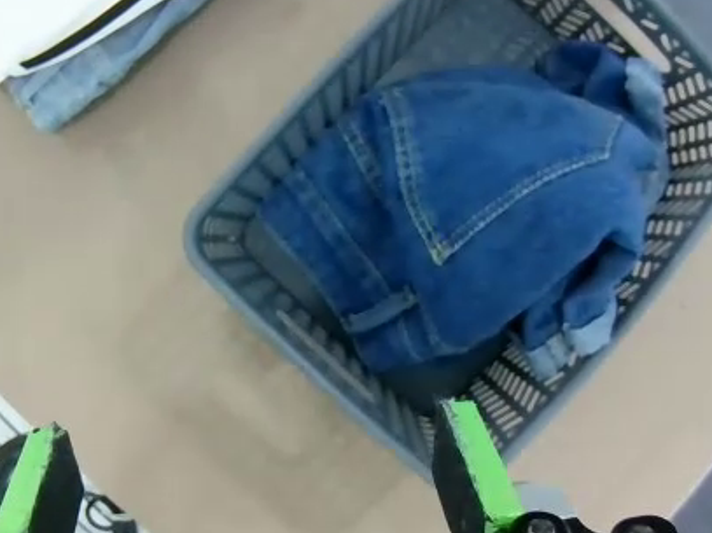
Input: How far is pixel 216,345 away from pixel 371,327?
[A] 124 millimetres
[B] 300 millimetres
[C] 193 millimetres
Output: [A]
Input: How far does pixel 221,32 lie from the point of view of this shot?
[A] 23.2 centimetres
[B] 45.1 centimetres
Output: [B]
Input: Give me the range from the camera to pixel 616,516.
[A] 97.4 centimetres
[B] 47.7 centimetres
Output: [B]
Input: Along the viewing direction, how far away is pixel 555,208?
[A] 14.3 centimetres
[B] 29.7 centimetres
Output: [B]
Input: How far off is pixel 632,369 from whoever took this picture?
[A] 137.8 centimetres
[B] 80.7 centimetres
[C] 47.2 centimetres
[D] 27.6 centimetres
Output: [C]
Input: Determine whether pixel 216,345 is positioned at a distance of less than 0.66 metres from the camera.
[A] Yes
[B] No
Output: [A]
